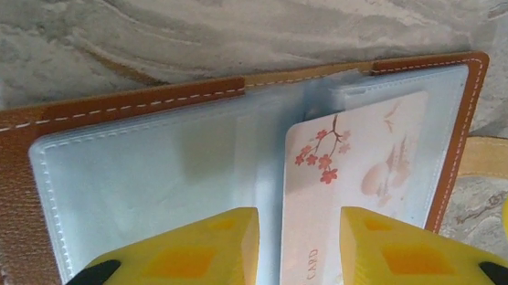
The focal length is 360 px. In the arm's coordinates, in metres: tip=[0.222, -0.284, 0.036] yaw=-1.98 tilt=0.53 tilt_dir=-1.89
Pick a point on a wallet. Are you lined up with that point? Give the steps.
Wallet: pixel (134, 105)
Going straight down, the gripper lands at: (282, 206)
Gap right in the image ≈ -0.031 m
Gap up in the image ≈ 0.034 m
Image right, in the arm's axes = (cos(yaw), sin(yaw)) = (cos(-1.98), sin(-1.98)) = (-0.398, -0.917)
Image up, in the arm's axes = (-sin(yaw), cos(yaw)) = (0.917, -0.398)
Move = gap right × image right + gap up × image up = -0.031 × (-0.398, -0.917) + 0.034 × (0.917, -0.398) = (0.044, 0.015) m
New position = tip + move = (0.222, -0.284) + (0.044, 0.015) = (0.266, -0.269) m
Length of the move = √(0.044² + 0.015²) = 0.046 m
Lined up (within 0.02 m)? 0.046 ≥ 0.02, so no
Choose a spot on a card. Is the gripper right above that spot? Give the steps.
Card: pixel (363, 164)
Going straight down, the gripper lands at: (282, 206)
Gap right in the image ≈ 0.030 m
Gap up in the image ≈ 0.002 m
Image right, in the arm's axes = (cos(yaw), sin(yaw)) = (cos(-1.98), sin(-1.98)) = (-0.398, -0.917)
Image up, in the arm's axes = (-sin(yaw), cos(yaw)) = (0.917, -0.398)
Move = gap right × image right + gap up × image up = 0.030 × (-0.398, -0.917) + 0.002 × (0.917, -0.398) = (-0.010, -0.028) m
New position = tip + move = (0.222, -0.284) + (-0.010, -0.028) = (0.212, -0.312) m
Length of the move = √((-0.010)² + (-0.028)²) = 0.030 m
Lined up (within 0.02 m)? 0.030 ≥ 0.02, so no
